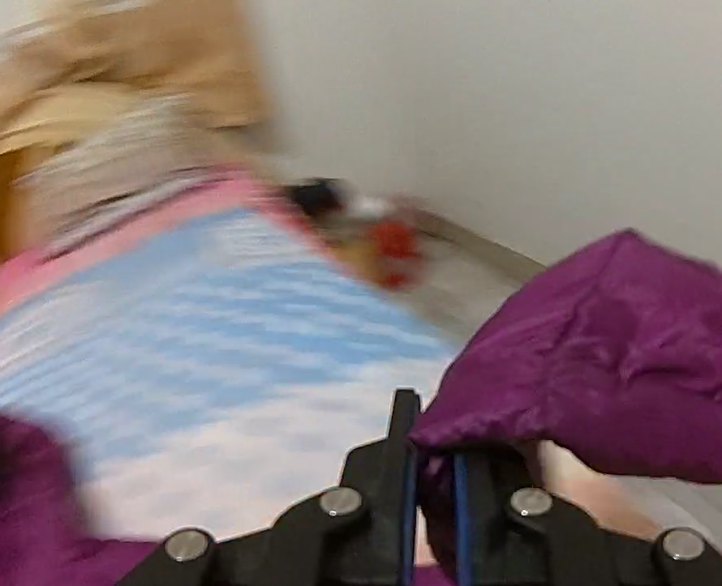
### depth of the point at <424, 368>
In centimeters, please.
51.5

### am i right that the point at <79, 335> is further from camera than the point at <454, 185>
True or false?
False

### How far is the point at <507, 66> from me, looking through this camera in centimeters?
120.7

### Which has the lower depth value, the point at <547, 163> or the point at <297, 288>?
point at <297, 288>

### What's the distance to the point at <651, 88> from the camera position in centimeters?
85.1

